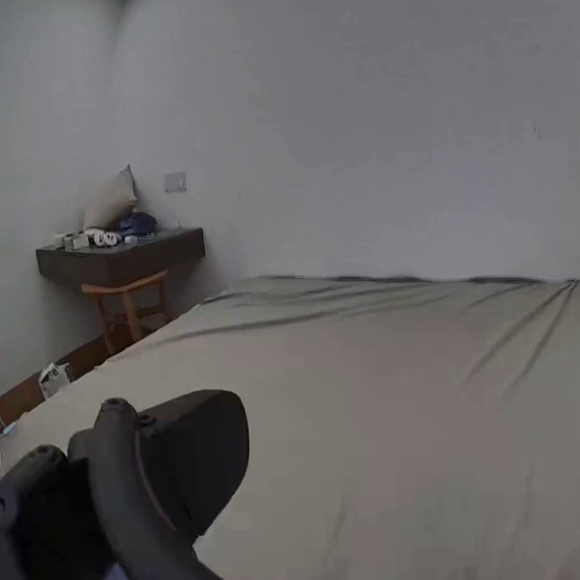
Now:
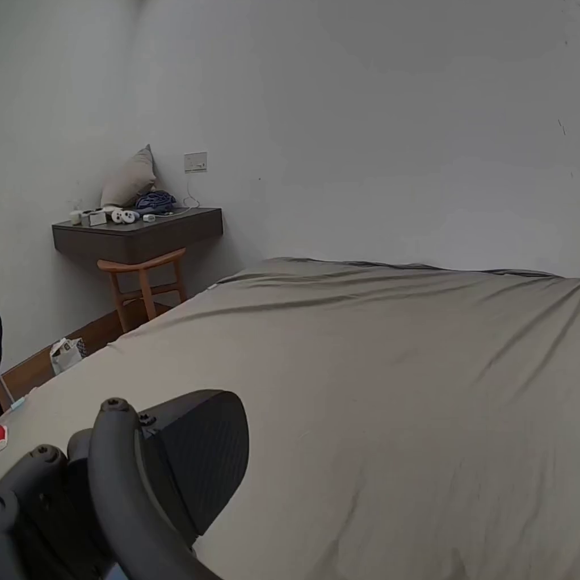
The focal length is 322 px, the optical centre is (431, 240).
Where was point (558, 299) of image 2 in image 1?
[542, 303]
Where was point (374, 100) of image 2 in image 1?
[350, 114]
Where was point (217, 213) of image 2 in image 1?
[199, 232]
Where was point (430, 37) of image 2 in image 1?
[403, 49]
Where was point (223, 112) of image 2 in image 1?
[201, 131]
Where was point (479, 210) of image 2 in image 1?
[459, 219]
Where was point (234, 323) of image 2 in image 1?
[219, 343]
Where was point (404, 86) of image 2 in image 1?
[379, 99]
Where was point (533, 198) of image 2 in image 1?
[511, 204]
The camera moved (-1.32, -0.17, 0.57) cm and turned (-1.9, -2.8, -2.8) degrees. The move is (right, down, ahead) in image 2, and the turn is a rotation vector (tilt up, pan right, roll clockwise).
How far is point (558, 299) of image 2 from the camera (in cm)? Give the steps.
Match in image 1: (542, 303)
Lens distortion: too large to triangulate
Depth by eye ≈ 109.7 cm
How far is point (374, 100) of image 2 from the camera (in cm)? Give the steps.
Match in image 1: (350, 114)
Lens distortion: too large to triangulate
Depth by eye ≈ 127.7 cm
